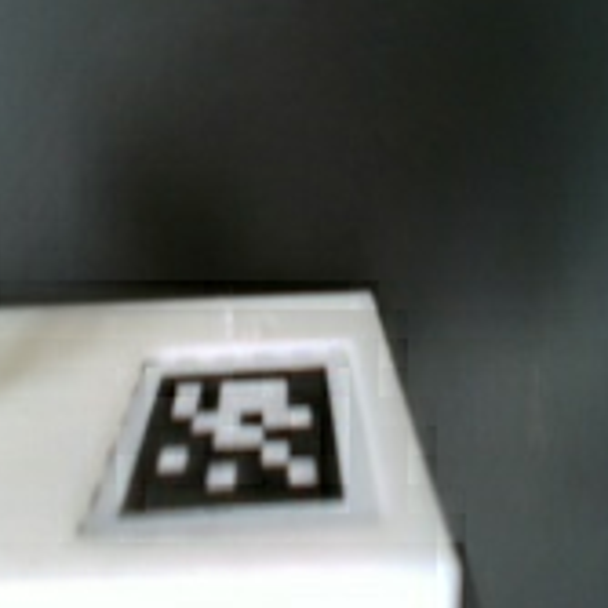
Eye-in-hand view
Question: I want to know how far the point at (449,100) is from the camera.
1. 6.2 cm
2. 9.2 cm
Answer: 2

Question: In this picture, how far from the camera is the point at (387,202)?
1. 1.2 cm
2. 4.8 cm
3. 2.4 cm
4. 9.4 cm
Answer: 4

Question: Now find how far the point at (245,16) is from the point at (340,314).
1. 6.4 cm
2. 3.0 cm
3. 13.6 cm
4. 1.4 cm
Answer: 2

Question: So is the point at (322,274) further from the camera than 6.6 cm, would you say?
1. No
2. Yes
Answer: 2

